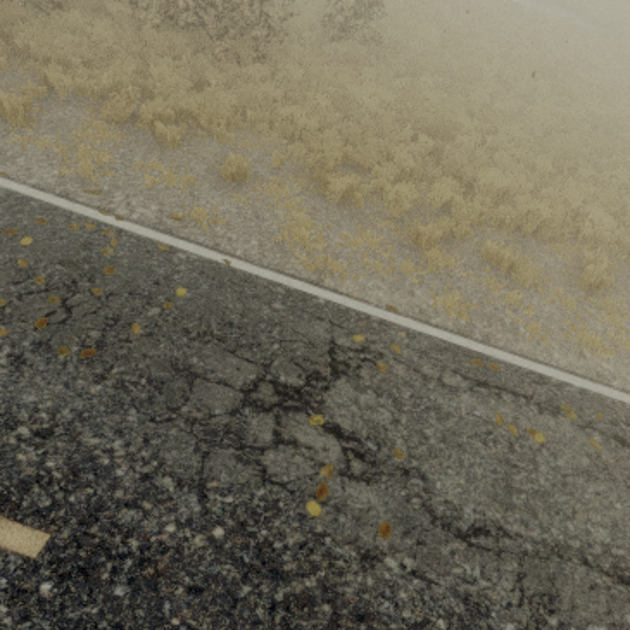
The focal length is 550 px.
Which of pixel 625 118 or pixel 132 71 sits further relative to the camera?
pixel 625 118

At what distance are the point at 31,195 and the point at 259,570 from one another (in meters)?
5.48

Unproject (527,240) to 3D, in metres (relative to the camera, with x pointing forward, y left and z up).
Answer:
(9.04, -3.66, 1.29)

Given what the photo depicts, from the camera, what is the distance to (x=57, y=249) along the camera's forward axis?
268 inches

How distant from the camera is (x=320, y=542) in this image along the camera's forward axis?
195 inches

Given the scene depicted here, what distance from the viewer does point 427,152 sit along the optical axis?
10574 millimetres

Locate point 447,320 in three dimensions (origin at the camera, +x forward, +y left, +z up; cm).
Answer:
(733, -180, -4)

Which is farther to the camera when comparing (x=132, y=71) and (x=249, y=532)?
(x=132, y=71)

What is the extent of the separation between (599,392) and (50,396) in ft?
19.9

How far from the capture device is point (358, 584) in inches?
188

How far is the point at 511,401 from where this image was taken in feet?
20.9

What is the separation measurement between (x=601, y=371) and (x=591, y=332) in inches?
23.5

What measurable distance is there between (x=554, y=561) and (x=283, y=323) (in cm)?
362

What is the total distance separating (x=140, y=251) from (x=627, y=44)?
21881 mm

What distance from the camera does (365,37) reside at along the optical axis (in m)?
12.9

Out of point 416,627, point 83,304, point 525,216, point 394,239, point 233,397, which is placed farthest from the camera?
point 525,216

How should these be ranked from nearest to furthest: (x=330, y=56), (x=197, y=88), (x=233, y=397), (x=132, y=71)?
(x=233, y=397) < (x=132, y=71) < (x=197, y=88) < (x=330, y=56)

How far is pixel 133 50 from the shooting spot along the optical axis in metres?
10.9

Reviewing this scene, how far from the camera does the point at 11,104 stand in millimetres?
8503

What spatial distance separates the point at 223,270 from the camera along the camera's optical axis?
7086 millimetres

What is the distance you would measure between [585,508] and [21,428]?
17.4ft

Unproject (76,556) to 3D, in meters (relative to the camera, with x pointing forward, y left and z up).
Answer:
(4.64, 1.73, -1.74)

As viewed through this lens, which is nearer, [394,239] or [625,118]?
[394,239]
